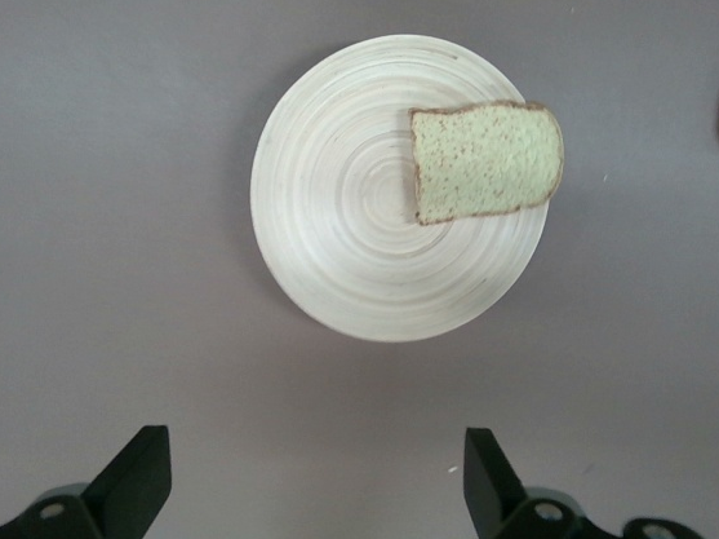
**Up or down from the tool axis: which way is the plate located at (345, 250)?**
up

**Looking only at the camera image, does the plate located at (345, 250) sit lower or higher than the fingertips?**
higher

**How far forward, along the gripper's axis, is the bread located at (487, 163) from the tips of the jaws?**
~342 millimeters

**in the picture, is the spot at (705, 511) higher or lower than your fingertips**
lower

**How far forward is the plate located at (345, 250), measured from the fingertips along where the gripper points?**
~372 millimeters

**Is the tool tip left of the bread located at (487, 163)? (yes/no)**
yes

